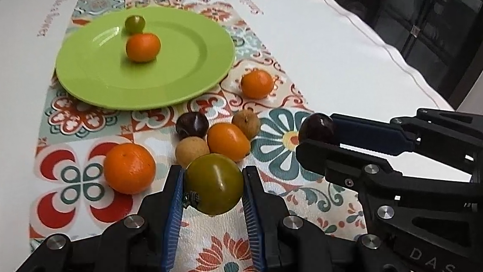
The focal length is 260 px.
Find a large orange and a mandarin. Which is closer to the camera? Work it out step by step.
Large orange: at (129, 168), depth ≈ 17.6 cm
Mandarin: at (142, 46), depth ≈ 28.2 cm
Depths: 17.6 < 28.2
Closer to the camera: large orange
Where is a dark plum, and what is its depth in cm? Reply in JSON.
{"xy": [316, 127], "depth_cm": 14.5}
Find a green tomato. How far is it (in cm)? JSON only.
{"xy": [213, 188], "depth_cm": 11.0}
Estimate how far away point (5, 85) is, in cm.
26.5
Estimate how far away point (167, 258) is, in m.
0.067
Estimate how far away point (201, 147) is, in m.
0.206
